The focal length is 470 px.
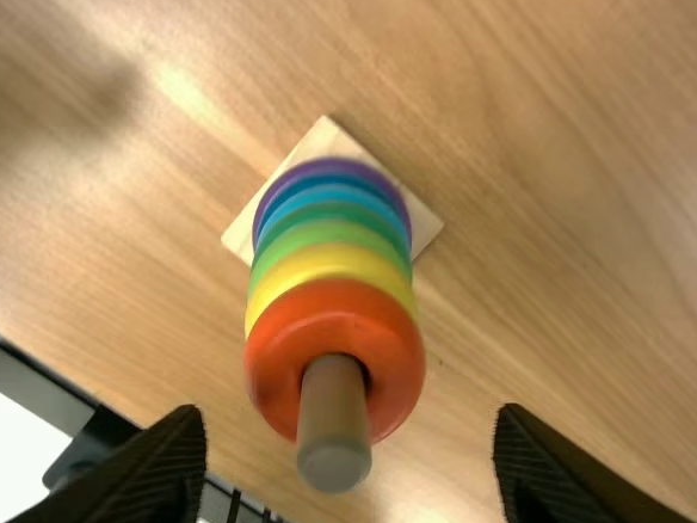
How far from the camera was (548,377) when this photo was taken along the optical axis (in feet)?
0.970

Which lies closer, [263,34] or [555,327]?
[263,34]

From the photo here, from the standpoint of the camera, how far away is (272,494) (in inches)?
12.30

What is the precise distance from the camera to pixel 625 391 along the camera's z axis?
0.302 metres

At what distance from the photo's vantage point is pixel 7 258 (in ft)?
0.834

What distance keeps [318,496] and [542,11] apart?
0.321 m

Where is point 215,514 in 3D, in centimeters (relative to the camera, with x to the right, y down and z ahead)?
(-9.7, 18.4, 33.3)

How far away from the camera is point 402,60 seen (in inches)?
9.23

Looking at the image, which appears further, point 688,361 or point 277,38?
point 688,361

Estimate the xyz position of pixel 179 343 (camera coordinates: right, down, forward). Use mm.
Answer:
(-100, 49, 275)

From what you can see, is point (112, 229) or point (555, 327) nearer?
point (112, 229)

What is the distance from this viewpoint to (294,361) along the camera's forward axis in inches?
5.03

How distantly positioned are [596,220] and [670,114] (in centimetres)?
6.7

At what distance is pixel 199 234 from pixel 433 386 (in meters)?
0.170

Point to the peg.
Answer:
(333,422)

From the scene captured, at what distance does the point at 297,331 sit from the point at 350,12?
17.5 cm

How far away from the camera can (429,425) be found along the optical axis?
0.302 meters

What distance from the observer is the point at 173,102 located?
23.5cm
